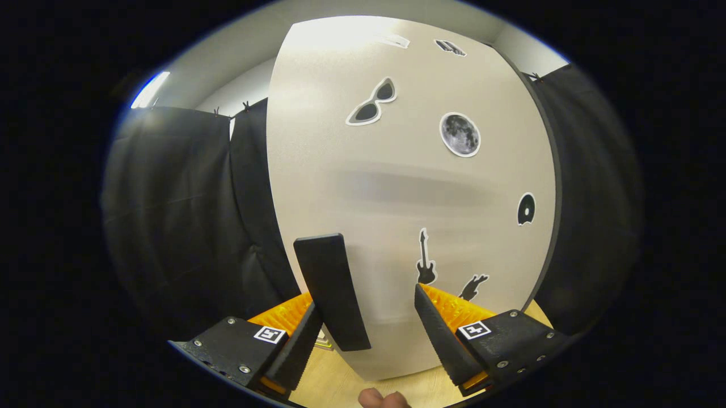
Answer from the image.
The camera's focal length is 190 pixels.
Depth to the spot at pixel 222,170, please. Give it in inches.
30.3 inches
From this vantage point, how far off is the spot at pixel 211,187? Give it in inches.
27.8 inches
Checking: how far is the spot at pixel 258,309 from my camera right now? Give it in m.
0.724 metres
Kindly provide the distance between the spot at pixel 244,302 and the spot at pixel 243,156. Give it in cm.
90.3 centimetres
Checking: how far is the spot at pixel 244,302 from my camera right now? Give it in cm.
69.3 centimetres
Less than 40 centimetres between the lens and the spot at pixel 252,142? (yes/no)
no
